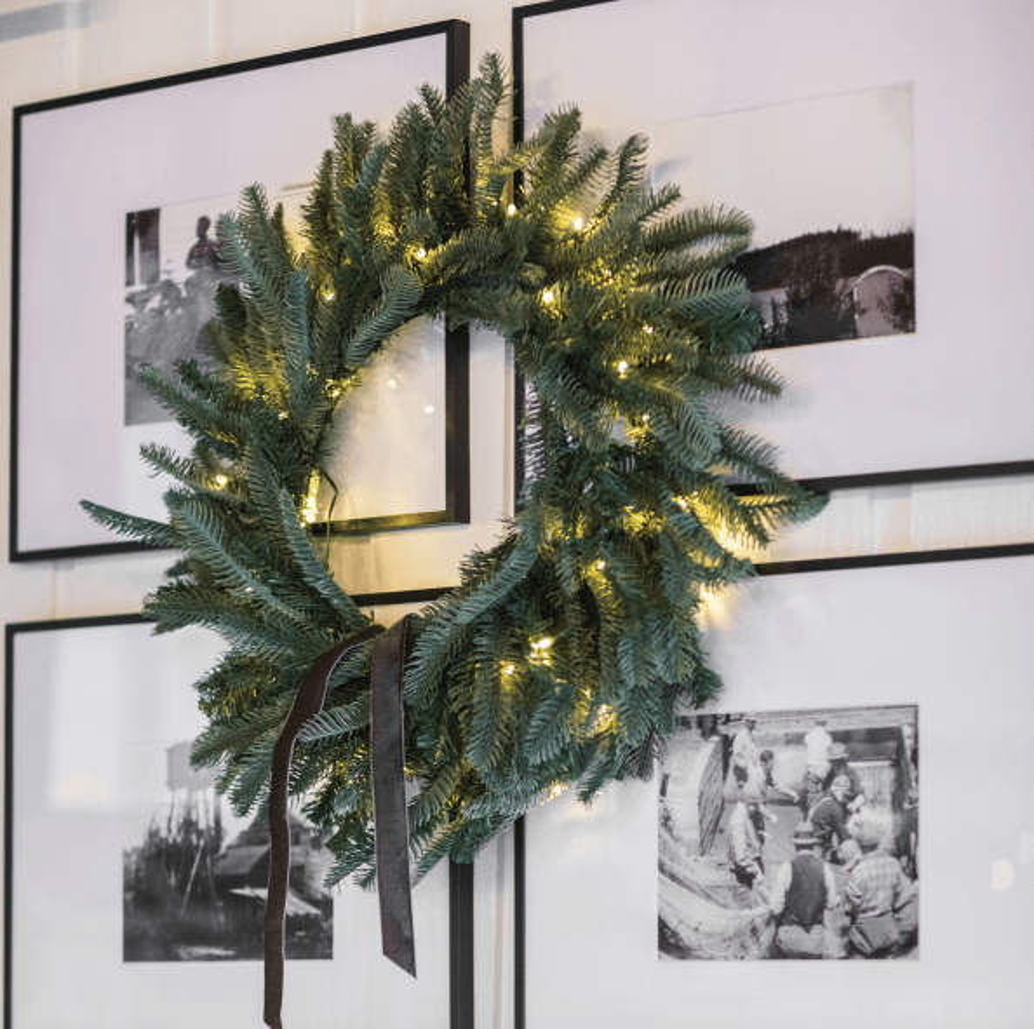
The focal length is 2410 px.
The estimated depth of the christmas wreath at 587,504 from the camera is 1.76 meters.
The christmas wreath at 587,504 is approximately 0.59 meters in width.
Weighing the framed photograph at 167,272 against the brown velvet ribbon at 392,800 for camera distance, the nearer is the brown velvet ribbon.
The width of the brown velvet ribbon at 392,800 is 0.02 meters.
